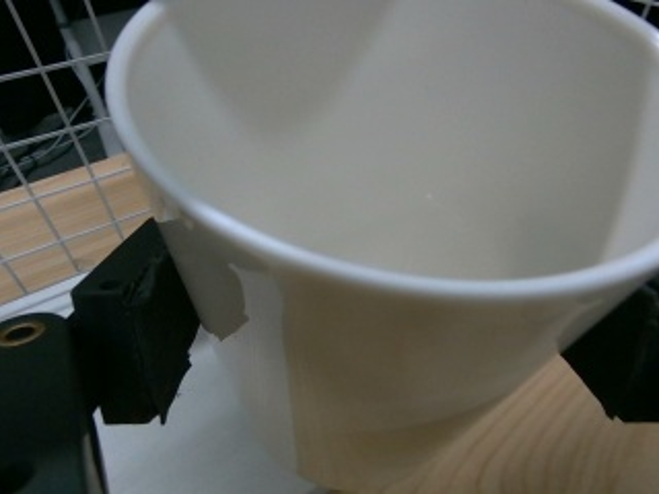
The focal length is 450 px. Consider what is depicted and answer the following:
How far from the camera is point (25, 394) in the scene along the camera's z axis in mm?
59

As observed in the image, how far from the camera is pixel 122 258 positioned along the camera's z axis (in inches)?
3.18

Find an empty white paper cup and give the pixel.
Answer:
(417,237)

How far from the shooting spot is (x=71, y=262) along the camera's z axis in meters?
0.247

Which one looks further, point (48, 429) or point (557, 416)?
point (557, 416)

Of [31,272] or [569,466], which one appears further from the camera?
[31,272]

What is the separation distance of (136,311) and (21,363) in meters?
0.017

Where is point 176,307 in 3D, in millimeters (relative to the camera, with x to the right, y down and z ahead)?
(-29, 11, 84)

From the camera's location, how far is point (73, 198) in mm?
295

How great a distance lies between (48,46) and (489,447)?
2.028 meters

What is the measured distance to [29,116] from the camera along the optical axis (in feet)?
5.807

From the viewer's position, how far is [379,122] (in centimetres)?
10.7

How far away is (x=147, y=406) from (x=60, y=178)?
0.959 ft

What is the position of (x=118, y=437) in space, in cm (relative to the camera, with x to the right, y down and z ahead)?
(-7.6, 6.9, 16.2)

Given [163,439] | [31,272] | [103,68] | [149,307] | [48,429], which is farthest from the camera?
[103,68]

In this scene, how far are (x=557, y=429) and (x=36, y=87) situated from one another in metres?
2.114

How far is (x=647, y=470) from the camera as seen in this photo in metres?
0.161

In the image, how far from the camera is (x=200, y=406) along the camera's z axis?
17.0 centimetres
